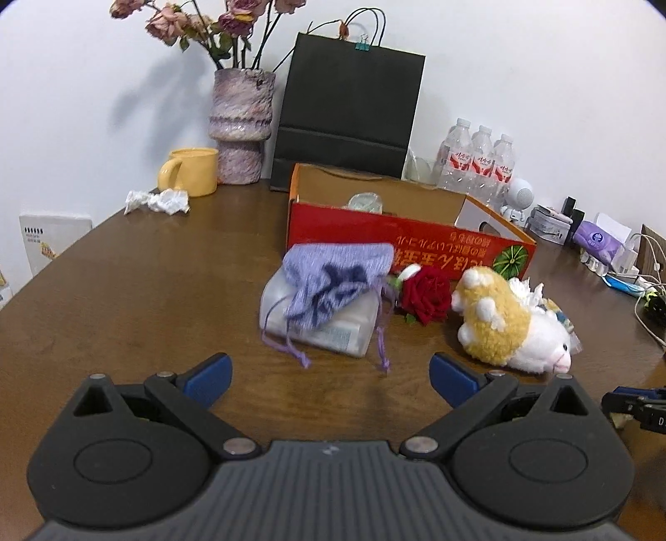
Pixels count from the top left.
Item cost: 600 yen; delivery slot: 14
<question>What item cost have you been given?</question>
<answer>The item cost is 600 yen.</answer>
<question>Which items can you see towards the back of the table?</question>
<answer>I can see a vase of flowers, a yellow mug, crumpled tissue, a black paper bag and clear water bottles.</answer>
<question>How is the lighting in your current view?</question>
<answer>Bright and fairly even</answer>
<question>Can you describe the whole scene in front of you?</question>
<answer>I'm looking at a brown table against a pale wall, with my black and blue gripper at the bottom of the view. Around the middle are an open red cardboard box, a purple drawstring pouch, a red flower and a plush toy. Behind them are a vase of flowers, a yellow mug, a black paper bag and some water bottles.</answer>
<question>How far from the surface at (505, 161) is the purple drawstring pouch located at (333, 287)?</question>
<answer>27.2 inches</answer>
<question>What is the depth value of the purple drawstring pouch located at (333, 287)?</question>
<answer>7.3 inches</answer>
